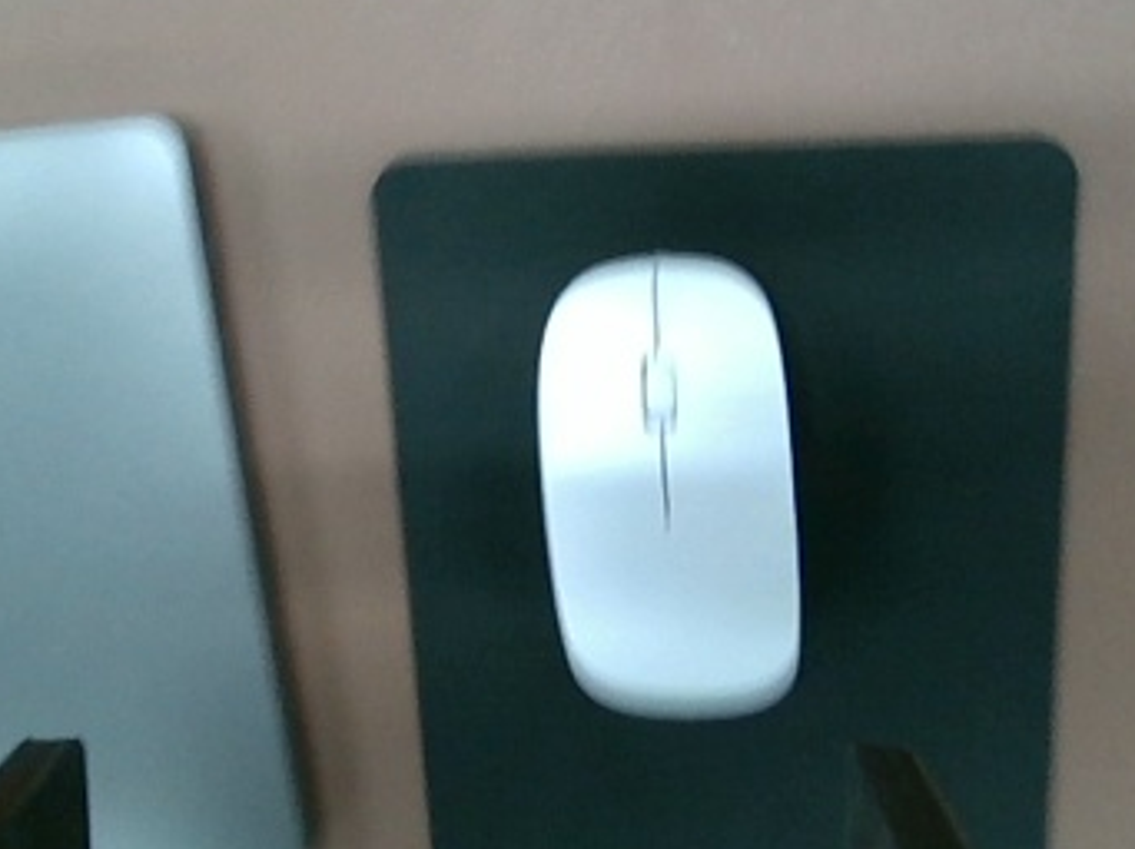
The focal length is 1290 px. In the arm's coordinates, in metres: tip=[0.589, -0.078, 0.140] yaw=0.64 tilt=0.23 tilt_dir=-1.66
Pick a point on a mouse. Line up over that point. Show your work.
Mouse: at (668, 515)
Where the gripper would land: (594, 414)
Offset right in the image ≈ 0.017 m
Offset up in the image ≈ -0.023 m
Image right, in the arm's axes = (cos(yaw), sin(yaw)) = (cos(0.64), sin(0.64)) = (0.802, 0.597)
Image up, in the arm's axes = (-sin(yaw), cos(yaw)) = (-0.597, 0.802)
Move = offset right * image right + offset up * image up = 0.017 * (0.802, 0.597) + (-0.023) * (-0.597, 0.802) = (0.027, -0.008) m
New position = tip + move = (0.589, -0.078) + (0.027, -0.008) = (0.616, -0.086) m
Length of the move = sqrt(0.027^2 + (-0.008)^2) = 0.028 m
Lined up before moving (within 0.02 m)? 0.028 >= 0.02, so no
